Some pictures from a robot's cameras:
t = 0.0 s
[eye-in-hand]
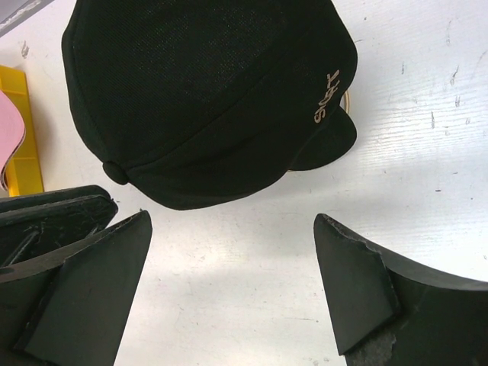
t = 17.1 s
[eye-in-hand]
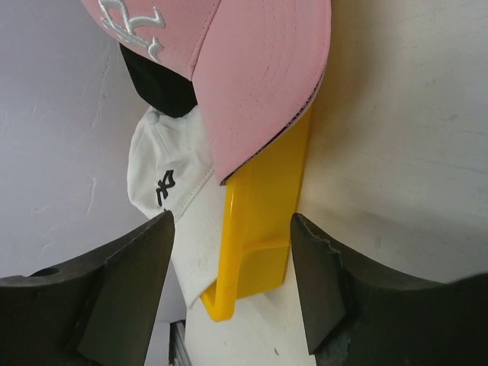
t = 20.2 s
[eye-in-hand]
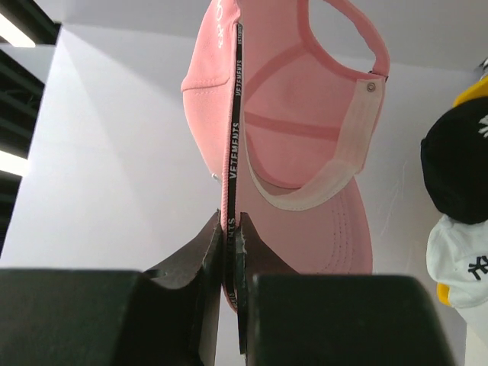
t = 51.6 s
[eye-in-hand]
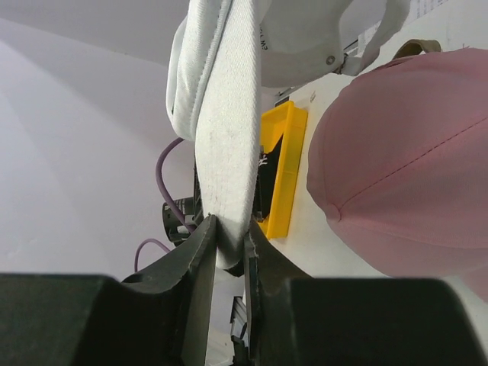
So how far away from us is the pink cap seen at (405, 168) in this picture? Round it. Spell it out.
Eighteen centimetres.
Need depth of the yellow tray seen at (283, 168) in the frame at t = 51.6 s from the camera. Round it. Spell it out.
Seventy-eight centimetres.
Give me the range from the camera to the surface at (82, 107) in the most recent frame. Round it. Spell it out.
Ninety-one centimetres.
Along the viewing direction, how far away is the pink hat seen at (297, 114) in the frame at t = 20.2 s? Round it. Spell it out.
Twenty-four centimetres.
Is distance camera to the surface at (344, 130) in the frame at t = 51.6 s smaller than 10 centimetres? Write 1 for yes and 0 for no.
0
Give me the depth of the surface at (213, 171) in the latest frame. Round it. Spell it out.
Fourteen centimetres.
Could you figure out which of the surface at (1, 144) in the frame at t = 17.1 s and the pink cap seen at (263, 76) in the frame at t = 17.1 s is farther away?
The surface at (1, 144) in the frame at t = 17.1 s.
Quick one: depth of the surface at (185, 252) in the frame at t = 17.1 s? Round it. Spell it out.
Twenty-six centimetres.
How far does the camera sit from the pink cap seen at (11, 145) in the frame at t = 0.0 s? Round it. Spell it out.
Forty-nine centimetres.
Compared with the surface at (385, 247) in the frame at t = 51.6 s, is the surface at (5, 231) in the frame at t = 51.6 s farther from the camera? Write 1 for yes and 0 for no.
1
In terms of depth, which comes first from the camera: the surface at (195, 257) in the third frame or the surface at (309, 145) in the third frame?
The surface at (195, 257) in the third frame.
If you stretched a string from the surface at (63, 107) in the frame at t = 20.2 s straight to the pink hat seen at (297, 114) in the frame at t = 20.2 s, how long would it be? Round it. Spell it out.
Sixty-six centimetres.
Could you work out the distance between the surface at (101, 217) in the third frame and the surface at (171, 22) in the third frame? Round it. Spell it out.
Forty-five centimetres.
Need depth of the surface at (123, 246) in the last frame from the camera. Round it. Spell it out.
Ninety-six centimetres.
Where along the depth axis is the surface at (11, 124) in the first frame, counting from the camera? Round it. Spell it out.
Fifty centimetres.
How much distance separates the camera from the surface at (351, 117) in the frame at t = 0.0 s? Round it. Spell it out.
Thirty-two centimetres.
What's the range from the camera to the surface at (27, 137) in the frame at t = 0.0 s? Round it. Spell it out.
Fifty-seven centimetres.
